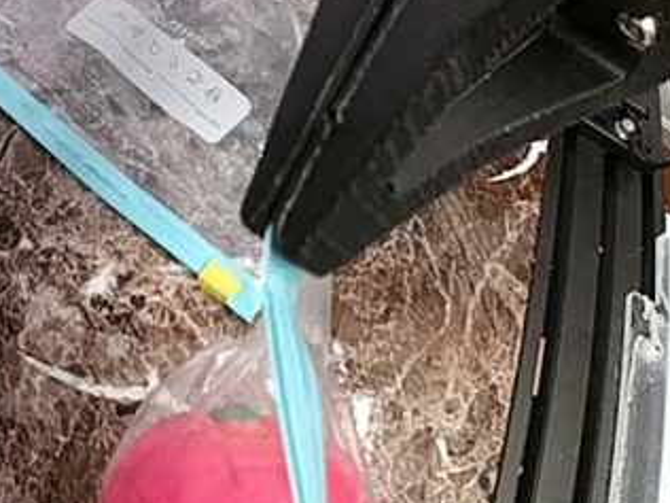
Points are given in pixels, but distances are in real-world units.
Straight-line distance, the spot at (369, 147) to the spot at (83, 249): 189 millimeters.
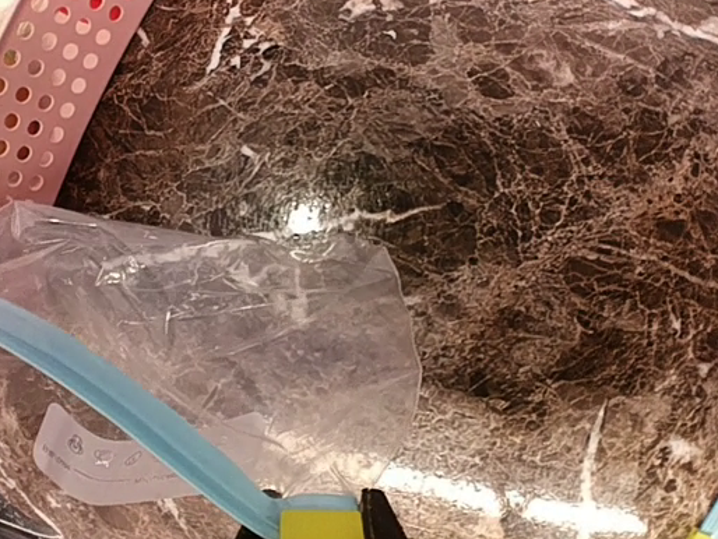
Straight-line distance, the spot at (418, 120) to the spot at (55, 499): 301 millimeters.
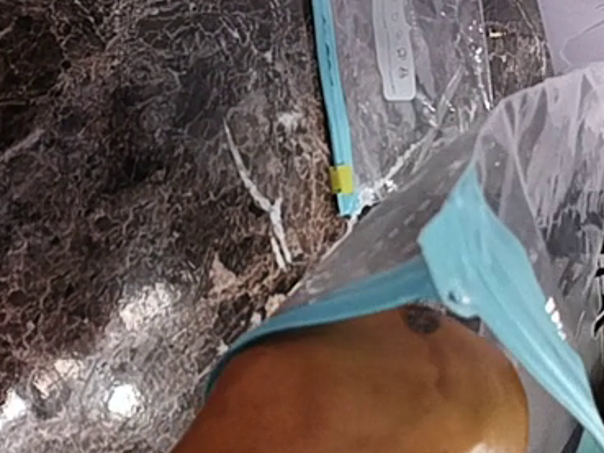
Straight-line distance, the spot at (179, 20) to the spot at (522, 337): 182 millimeters.
